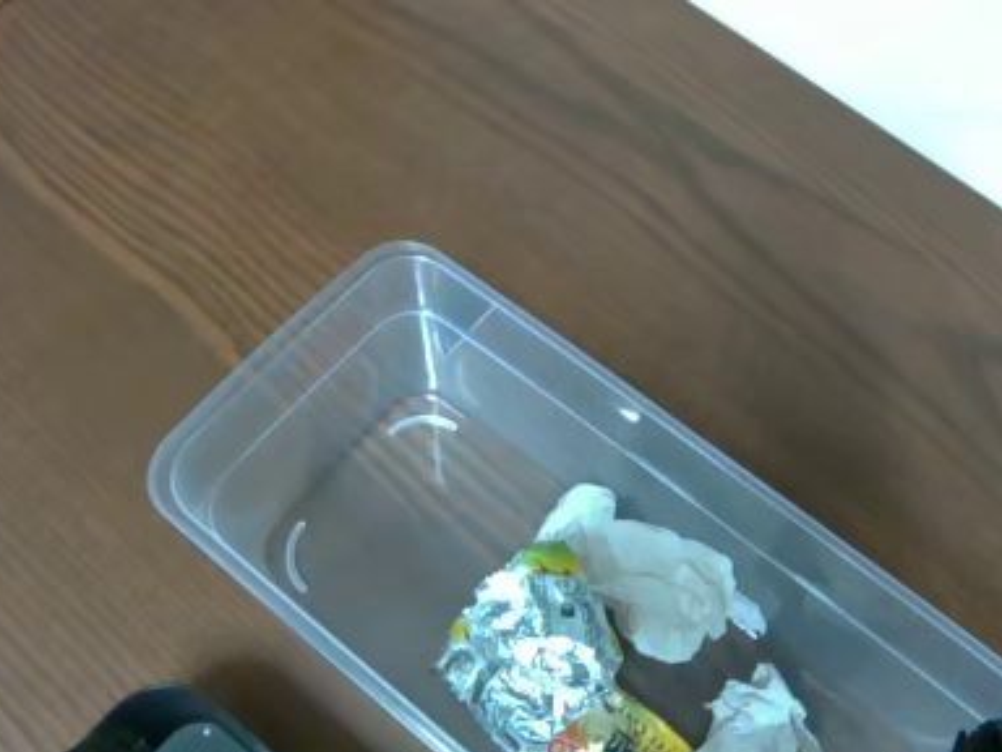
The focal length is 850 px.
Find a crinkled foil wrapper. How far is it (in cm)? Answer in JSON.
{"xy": [531, 661], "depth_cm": 31.5}
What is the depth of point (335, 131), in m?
0.451
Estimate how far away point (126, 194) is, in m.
0.424
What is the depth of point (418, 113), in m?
0.462
